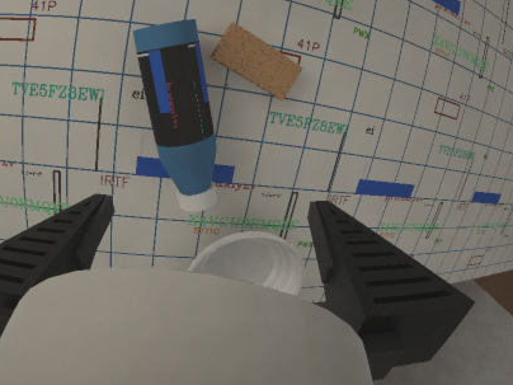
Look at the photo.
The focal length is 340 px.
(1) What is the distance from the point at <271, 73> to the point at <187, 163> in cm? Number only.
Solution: 9.6
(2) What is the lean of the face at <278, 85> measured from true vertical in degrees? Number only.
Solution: 90
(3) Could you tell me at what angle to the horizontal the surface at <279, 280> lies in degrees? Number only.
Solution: 46
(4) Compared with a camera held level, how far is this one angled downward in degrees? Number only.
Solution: 59
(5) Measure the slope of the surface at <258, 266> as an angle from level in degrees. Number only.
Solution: 0
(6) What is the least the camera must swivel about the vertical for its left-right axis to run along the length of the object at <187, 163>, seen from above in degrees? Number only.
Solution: 83
